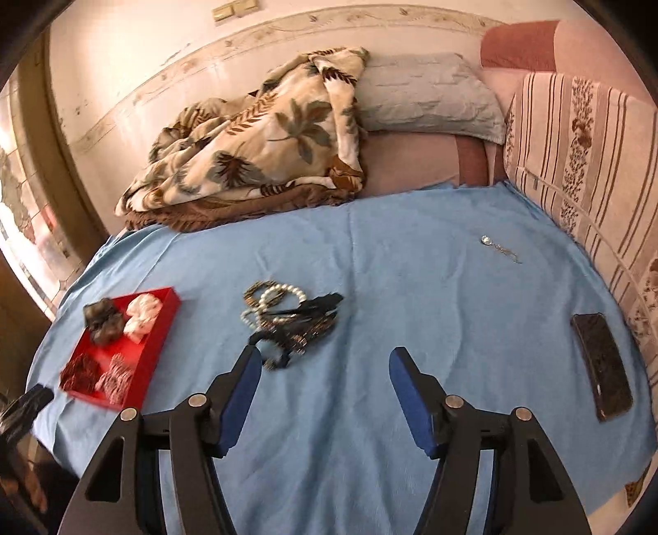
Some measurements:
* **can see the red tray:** Yes.
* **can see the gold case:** No.
